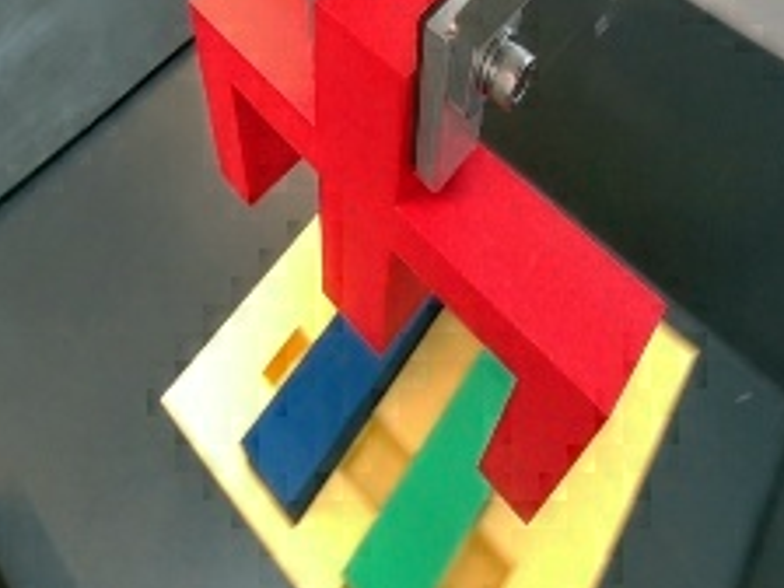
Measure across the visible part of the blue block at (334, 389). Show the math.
Real size: about 4.5 cm
Edges: (297, 364), (369, 413)
Apparent size = sqrt((369 - 297)^2 + (413 - 364)^2) = 87 px
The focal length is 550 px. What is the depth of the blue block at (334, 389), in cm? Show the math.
Distance from the camera = focal length * real size / apparent size = 550 * 4.5 / 87 = 28.4 cm
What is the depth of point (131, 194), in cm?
45.2
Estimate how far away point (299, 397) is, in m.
0.293
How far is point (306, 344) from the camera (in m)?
0.336
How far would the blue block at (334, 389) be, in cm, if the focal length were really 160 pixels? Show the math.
Distance from the camera = focal length * real size / apparent size = 160 * 4.5 / 87 = 8.3 cm
